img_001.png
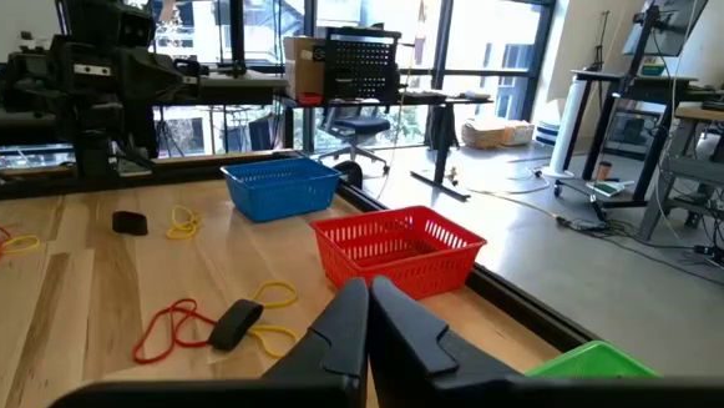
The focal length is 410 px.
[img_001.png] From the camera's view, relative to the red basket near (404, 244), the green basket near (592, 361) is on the right.
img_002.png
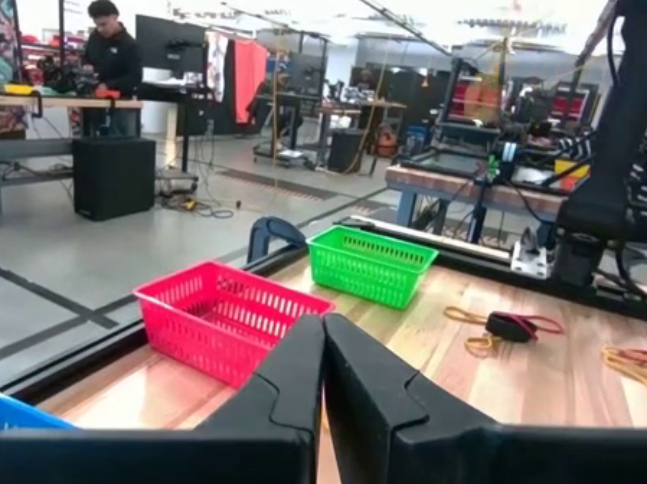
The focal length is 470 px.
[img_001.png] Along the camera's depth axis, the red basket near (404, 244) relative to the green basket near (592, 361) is farther.
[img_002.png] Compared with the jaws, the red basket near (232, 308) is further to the left in the image.
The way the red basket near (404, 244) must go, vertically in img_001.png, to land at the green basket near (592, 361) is down.
